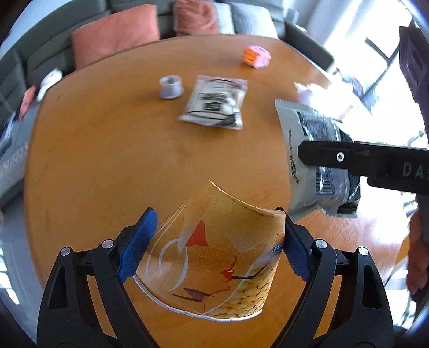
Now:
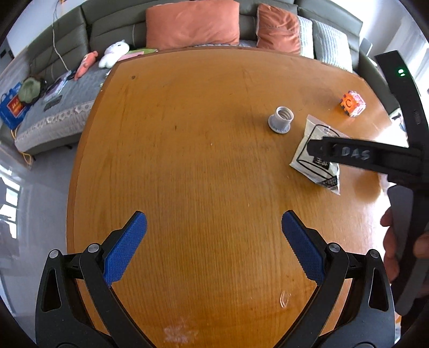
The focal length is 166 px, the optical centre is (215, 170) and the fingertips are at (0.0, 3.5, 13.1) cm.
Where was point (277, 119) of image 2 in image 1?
[164, 87]
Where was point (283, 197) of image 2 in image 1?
[180, 147]
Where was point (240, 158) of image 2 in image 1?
[136, 128]
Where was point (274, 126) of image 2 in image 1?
[164, 95]
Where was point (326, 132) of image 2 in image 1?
[219, 83]
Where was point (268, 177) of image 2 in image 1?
[164, 136]
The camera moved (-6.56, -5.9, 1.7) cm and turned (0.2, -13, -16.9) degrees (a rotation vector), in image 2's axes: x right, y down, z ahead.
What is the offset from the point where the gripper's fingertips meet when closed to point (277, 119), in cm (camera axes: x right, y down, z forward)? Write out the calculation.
Match in image 1: (164, 87)
Lens distortion: too large to triangulate
Depth by eye ≈ 19.2 cm
Right of the camera ≈ 7.8 cm
Down from the camera ≈ -6.5 cm
From the fingertips = (right, down, depth) - fingertips = (7.8, -6.5, 19.2) - (0.0, 3.5, 13.1) = (7.8, -10.0, 6.1) cm
Between the fingers? no
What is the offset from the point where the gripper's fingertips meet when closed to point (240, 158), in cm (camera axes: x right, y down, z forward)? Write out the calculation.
Match in image 1: (136, 128)
Lens distortion: too large to triangulate
Depth by eye ≈ 19.1 cm
Right of the camera ≈ 3.0 cm
Down from the camera ≈ -1.5 cm
From the fingertips = (right, down, depth) - fingertips = (3.0, -1.5, 19.1) - (0.0, 3.5, 13.1) = (3.0, -5.0, 6.0) cm
Between the fingers? no
